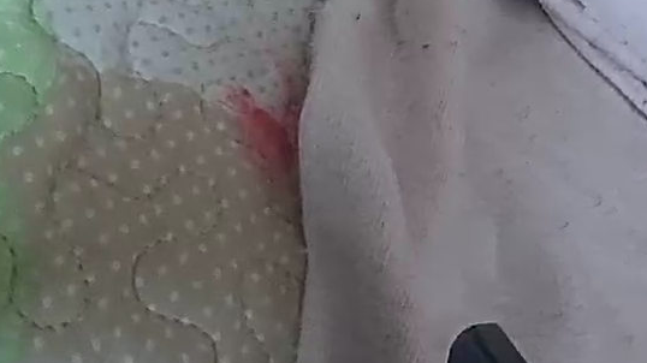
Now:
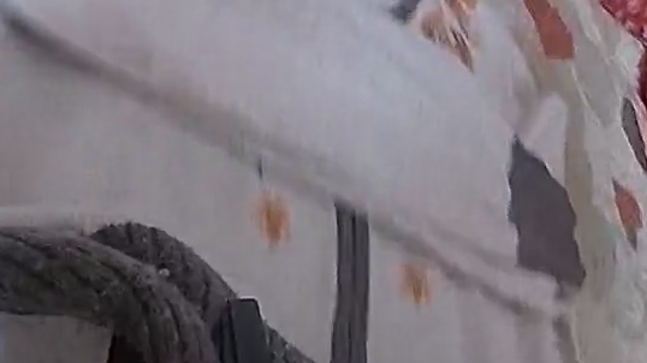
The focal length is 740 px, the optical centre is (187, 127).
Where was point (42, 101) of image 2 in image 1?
[500, 111]
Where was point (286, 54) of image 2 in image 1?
out of view
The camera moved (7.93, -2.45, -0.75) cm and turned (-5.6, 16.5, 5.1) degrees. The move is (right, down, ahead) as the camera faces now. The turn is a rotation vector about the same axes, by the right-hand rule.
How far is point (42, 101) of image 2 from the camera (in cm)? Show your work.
Match in image 1: (500, 111)
Lens distortion: too large to triangulate
Depth ≈ 24.3 cm
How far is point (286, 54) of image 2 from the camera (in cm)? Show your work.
Match in image 1: out of view, so can't triangulate
Depth ≈ 31.9 cm
